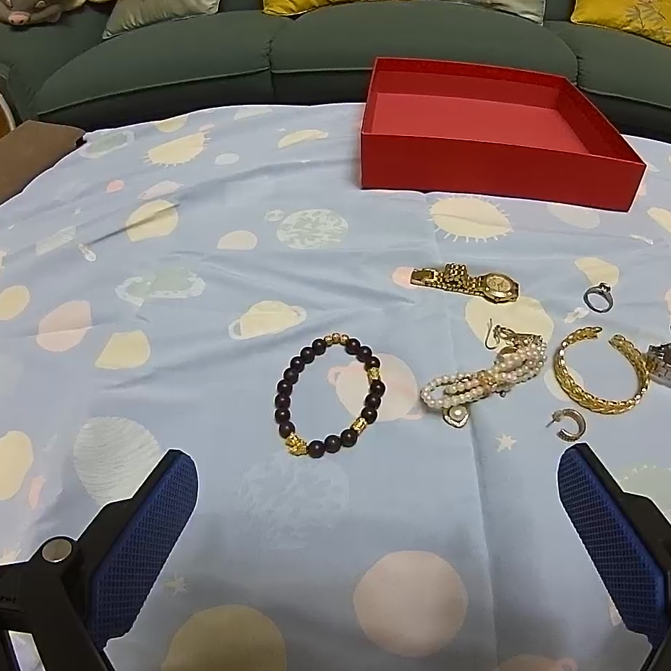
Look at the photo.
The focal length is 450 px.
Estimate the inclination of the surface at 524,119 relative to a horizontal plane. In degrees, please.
2 deg
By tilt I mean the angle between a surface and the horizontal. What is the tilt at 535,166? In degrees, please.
89 deg
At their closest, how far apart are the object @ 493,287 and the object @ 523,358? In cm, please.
2.6cm
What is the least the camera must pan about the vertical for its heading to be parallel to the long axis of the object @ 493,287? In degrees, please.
67 deg
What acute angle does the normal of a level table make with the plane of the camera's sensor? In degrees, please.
50 deg
